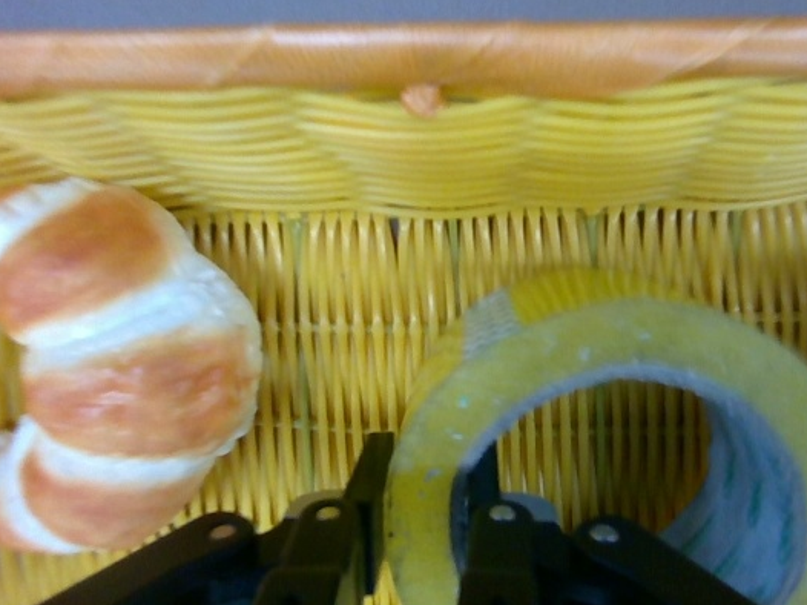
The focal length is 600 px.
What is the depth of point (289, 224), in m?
0.18
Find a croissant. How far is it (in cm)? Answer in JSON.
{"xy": [109, 352], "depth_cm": 13.2}
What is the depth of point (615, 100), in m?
0.12
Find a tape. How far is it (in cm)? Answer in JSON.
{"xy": [646, 338], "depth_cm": 13.2}
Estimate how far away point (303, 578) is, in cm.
9.1
